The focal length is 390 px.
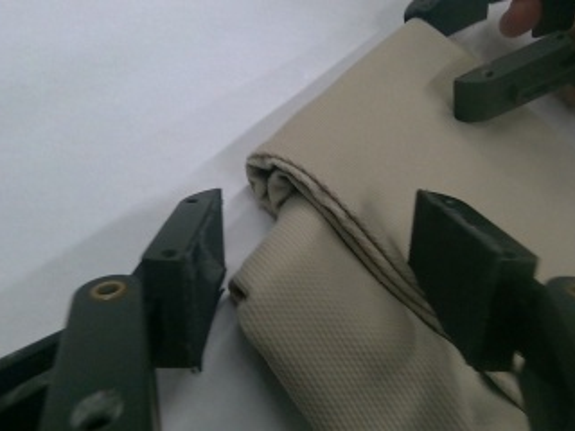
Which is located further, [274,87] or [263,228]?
[274,87]

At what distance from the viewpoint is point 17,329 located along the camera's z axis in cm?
8.6

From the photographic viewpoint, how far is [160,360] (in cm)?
7.1

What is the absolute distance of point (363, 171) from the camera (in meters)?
0.115

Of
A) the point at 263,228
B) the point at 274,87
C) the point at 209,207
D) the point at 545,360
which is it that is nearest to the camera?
the point at 545,360

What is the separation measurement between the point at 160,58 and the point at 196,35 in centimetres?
1.9

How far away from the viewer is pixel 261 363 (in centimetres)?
9.9

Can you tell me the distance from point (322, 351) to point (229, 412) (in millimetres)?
32

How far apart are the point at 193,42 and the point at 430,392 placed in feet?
0.442

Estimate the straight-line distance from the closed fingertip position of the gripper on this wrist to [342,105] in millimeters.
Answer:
45

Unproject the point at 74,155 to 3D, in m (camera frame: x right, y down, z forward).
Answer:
(-0.060, -0.017, 0.109)

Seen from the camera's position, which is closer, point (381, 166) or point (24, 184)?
point (24, 184)

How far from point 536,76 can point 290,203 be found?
0.117 metres

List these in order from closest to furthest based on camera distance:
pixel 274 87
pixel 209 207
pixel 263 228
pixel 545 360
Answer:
1. pixel 545 360
2. pixel 209 207
3. pixel 263 228
4. pixel 274 87

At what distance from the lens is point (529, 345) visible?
0.067 metres

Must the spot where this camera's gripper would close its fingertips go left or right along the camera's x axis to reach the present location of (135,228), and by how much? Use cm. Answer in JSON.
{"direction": "left", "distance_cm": 4.9}

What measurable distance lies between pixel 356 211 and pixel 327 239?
10mm

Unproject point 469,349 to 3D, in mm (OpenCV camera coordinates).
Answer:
(35, 26, 75)

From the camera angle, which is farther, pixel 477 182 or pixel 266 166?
pixel 477 182

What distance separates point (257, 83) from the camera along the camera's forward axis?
0.144 metres

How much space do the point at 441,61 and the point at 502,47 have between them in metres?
0.081

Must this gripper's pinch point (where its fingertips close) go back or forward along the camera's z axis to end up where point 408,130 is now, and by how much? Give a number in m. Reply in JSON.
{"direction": "forward", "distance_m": 0.032}

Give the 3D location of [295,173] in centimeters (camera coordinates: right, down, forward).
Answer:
(0.2, -1.0, 9.7)

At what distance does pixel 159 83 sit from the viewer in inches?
5.10

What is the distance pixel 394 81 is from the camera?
0.156 m

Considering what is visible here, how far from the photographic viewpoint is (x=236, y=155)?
0.128m

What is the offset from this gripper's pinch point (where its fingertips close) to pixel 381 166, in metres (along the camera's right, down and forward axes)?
(0.022, -0.018, 0.011)
